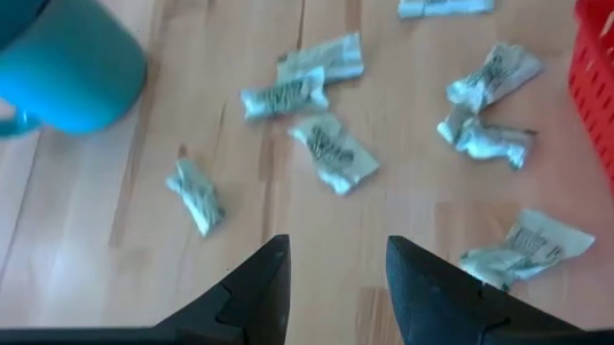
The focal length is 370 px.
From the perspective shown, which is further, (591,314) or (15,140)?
(15,140)

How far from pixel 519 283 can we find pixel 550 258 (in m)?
0.019

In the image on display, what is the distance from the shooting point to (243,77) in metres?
0.279

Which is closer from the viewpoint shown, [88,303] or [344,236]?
[344,236]

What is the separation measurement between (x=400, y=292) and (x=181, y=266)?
18.1 cm

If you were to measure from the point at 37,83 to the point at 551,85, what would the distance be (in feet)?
1.040

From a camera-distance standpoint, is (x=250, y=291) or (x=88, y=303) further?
(x=88, y=303)

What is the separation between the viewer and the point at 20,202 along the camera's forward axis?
0.293m

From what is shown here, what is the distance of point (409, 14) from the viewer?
0.844 ft

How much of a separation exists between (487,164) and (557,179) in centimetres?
3.5

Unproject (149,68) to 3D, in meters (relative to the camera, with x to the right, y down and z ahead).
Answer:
(-0.131, -0.086, 0.309)

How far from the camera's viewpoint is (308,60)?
263mm

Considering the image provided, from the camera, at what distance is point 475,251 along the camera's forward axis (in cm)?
19.0

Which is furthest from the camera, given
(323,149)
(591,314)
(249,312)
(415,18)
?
(415,18)

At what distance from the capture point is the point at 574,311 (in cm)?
17.4

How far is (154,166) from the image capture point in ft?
0.889

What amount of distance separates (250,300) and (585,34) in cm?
18.9

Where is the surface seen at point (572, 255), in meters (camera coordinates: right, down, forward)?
(0.129, 0.040, 0.177)

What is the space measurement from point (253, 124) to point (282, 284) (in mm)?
189

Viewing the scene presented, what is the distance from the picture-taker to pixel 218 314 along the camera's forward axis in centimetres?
6.1

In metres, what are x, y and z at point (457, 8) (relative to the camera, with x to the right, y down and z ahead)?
(0.100, -0.109, 0.249)

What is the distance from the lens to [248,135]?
0.850 feet

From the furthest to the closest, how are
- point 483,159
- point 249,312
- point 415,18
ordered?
point 415,18, point 483,159, point 249,312
